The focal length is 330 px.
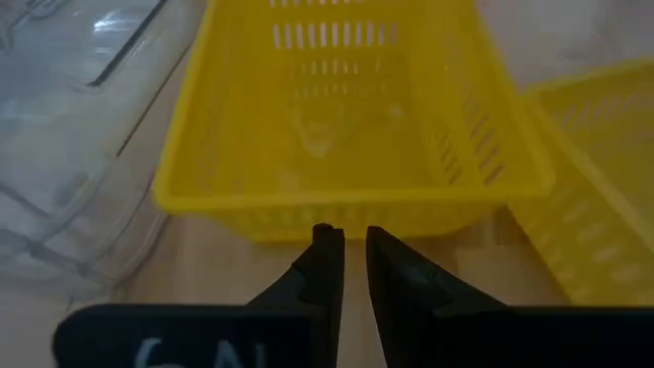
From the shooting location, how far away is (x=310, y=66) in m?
0.208

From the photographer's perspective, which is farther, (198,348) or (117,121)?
(117,121)

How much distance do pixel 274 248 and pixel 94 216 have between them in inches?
3.40

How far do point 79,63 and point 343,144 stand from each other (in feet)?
0.597

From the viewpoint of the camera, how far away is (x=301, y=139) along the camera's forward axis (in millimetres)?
177

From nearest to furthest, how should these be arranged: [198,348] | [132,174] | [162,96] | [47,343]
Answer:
[198,348], [47,343], [132,174], [162,96]

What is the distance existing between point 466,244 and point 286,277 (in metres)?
0.102

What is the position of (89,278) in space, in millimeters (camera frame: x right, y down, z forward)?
(-100, 38, 136)

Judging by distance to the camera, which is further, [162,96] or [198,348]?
[162,96]

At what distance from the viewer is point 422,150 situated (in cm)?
17.3

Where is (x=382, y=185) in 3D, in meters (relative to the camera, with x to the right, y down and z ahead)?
(0.026, -0.001, 0.160)

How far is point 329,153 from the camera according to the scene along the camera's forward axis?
0.563 ft

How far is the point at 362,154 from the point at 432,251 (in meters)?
0.060

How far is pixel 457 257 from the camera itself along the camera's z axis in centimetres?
14.2

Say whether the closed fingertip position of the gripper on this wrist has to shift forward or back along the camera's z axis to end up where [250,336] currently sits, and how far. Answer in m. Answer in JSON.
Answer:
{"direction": "back", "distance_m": 0.076}

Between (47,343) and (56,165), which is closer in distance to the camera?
(47,343)

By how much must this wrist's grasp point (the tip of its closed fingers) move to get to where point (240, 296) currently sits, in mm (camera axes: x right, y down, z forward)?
(-46, 25, 24)

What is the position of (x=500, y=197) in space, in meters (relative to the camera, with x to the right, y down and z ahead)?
(0.053, 0.003, 0.102)

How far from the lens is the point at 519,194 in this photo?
0.101m

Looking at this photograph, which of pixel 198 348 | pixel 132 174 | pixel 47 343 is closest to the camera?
pixel 198 348

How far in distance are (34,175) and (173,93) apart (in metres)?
0.081

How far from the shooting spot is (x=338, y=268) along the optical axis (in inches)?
2.98

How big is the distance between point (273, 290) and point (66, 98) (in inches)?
8.16

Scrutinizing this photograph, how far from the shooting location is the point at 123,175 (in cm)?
16.4

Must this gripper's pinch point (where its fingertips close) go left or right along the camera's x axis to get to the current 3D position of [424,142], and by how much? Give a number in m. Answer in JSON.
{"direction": "right", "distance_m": 0.040}

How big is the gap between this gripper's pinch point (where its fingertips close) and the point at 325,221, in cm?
1.5

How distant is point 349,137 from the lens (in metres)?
0.178
